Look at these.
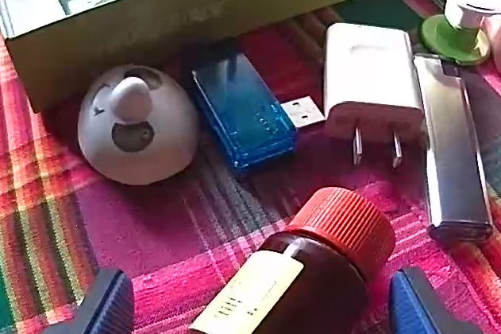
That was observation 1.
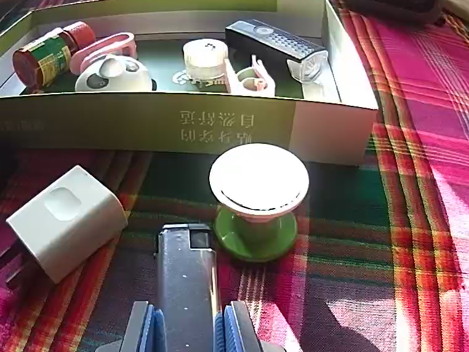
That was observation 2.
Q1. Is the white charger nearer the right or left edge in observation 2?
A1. left

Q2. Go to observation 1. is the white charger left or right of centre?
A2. right

